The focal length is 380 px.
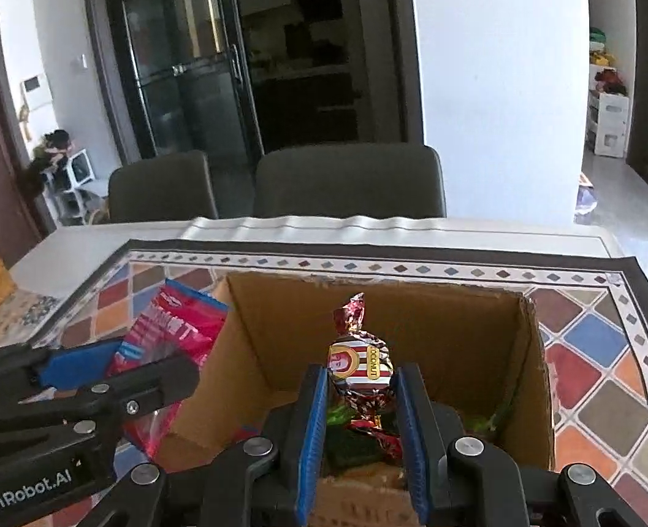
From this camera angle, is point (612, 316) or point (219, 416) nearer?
point (219, 416)

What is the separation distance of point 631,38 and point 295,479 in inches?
145.19

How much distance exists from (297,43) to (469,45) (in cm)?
256.2

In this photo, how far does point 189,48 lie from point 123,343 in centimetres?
173.7

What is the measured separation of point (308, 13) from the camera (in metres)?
2.88

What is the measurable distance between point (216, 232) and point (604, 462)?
0.71 metres

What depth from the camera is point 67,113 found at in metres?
1.71

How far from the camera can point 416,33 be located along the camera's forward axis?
1.06m

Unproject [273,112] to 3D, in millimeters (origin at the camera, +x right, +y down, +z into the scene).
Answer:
(-498, -1410, 3338)

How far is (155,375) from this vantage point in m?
0.13

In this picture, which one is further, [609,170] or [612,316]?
[609,170]

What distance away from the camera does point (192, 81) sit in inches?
61.29

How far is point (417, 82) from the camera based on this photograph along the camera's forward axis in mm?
1156

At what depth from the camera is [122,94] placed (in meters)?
1.65

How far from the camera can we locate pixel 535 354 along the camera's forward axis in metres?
0.19

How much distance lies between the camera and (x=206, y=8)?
4.345 feet

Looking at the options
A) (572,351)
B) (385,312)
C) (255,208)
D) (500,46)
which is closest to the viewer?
(385,312)

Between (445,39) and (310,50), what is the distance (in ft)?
8.03

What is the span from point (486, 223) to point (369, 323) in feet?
1.35

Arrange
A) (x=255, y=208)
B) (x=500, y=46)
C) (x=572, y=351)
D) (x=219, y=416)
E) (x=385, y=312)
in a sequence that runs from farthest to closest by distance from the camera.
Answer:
(x=500, y=46) > (x=255, y=208) > (x=572, y=351) > (x=219, y=416) > (x=385, y=312)

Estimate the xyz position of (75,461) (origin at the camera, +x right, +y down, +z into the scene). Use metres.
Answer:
(-0.066, 0.050, 0.072)

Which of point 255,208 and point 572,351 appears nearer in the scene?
point 572,351

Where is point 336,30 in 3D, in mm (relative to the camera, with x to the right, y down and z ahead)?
(67, -2077, 2918)
